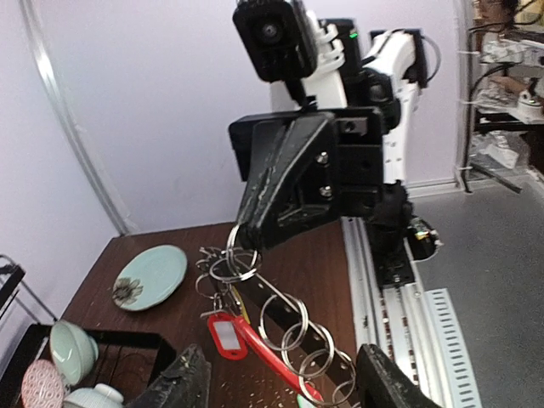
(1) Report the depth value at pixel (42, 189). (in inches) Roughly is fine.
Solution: 22 inches
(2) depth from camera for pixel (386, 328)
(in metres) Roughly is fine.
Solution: 0.40 metres
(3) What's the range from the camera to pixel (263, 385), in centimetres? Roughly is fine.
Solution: 37 centimetres
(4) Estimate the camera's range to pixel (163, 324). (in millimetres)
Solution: 495 millimetres
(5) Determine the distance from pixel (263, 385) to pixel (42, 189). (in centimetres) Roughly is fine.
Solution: 70 centimetres
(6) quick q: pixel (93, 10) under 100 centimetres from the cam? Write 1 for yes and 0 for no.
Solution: 1
